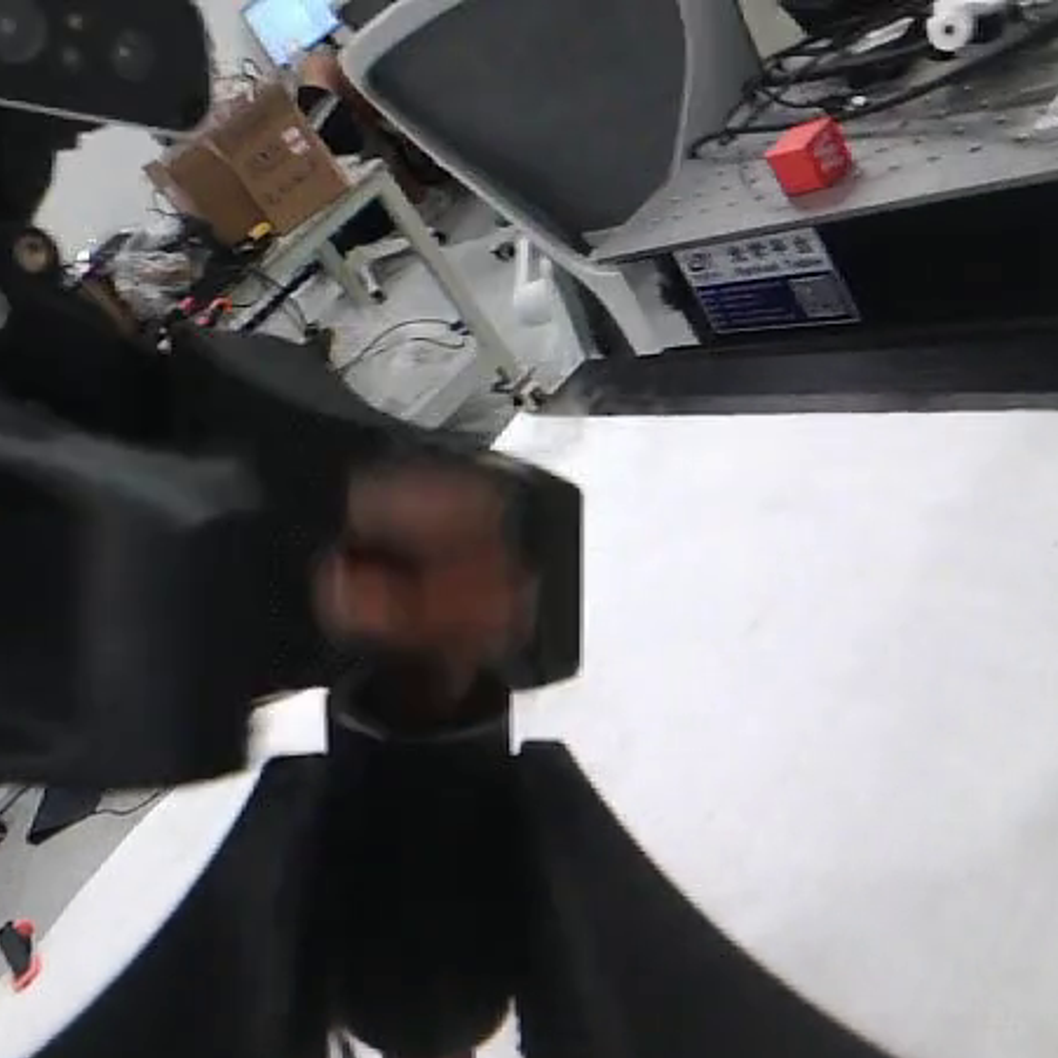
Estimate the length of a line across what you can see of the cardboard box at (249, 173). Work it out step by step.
True span ≈ 30.9 cm
Opposite edges: (195, 212), (312, 129)
Span in pixels = √((312 - 195)² + (212 - 129)²) = 143 px
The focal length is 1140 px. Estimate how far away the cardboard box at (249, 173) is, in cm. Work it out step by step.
Depth = focal length × true span / span in pixels = 1140 × 30.9 / 143 = 246.3 cm
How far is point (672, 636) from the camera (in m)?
0.541
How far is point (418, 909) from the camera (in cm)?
10.3
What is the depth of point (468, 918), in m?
0.104
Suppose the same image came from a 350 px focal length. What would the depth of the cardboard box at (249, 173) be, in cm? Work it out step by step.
Depth = focal length × true span / span in pixels = 350 × 30.9 / 143 = 75.6 cm
